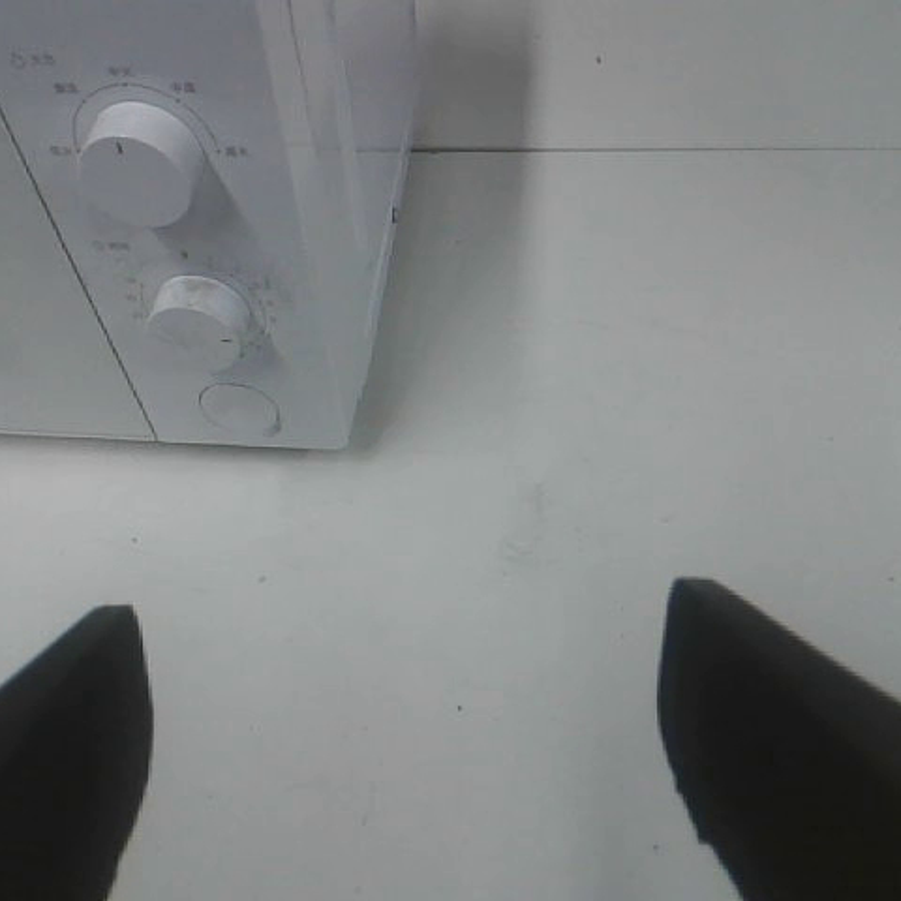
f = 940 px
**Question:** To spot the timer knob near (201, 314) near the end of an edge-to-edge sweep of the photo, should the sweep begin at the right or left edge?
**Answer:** right

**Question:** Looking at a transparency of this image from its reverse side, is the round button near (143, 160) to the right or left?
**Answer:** right

